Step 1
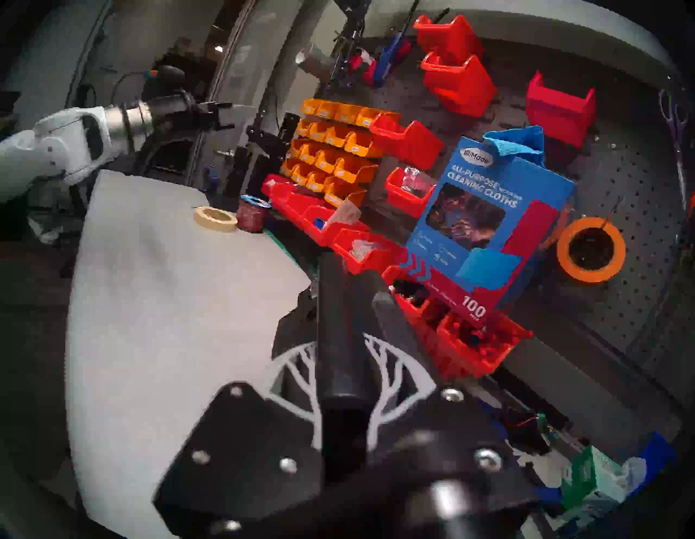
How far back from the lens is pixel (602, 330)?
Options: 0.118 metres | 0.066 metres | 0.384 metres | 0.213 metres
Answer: 0.384 metres
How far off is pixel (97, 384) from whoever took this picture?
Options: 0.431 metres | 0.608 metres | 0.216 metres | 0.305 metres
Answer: 0.216 metres
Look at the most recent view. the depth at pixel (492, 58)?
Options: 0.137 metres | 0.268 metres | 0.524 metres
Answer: 0.524 metres
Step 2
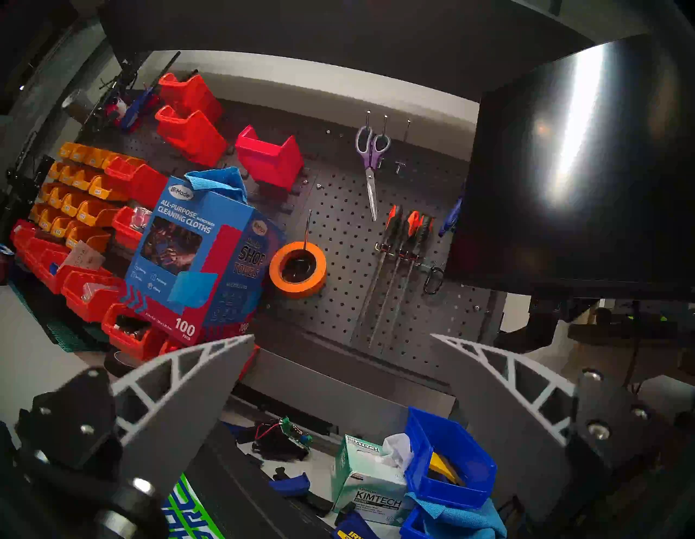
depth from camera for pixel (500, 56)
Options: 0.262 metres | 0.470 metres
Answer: 0.470 metres
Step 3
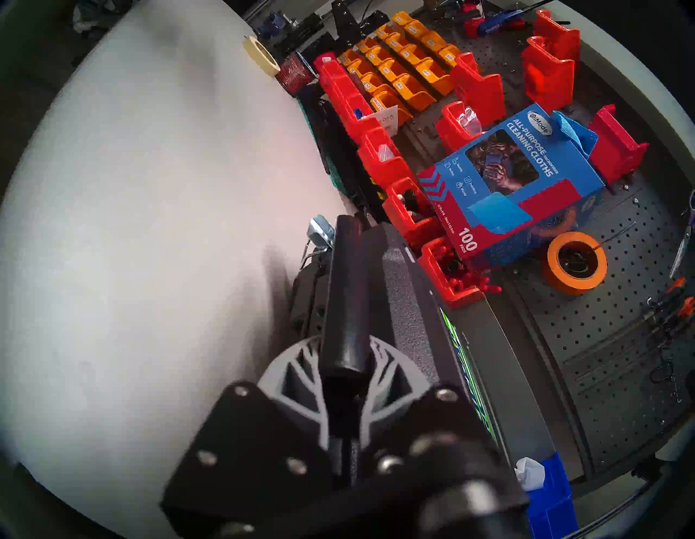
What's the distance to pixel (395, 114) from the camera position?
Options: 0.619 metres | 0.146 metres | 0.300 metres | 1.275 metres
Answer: 0.619 metres
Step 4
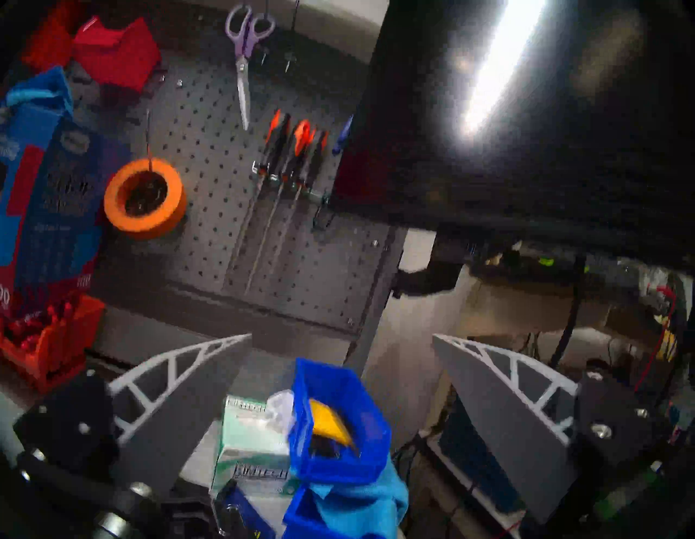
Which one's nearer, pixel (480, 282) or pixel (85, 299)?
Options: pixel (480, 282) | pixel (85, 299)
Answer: pixel (85, 299)
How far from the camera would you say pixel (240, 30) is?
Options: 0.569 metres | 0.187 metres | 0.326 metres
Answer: 0.326 metres
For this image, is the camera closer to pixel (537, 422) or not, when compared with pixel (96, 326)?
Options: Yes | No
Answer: Yes
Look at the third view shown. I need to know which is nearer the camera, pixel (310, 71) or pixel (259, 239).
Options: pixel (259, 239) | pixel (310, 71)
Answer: pixel (259, 239)
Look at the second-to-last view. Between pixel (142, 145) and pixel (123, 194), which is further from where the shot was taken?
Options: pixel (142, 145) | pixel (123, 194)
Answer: pixel (142, 145)
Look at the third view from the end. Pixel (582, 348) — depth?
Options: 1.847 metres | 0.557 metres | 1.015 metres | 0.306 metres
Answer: 0.557 metres
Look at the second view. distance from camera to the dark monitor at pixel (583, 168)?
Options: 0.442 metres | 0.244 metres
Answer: 0.244 metres
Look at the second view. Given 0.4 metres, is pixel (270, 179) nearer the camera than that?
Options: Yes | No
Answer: No
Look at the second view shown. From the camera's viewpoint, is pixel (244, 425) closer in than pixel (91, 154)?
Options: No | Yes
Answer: Yes
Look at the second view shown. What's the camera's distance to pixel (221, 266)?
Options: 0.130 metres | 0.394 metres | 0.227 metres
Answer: 0.394 metres
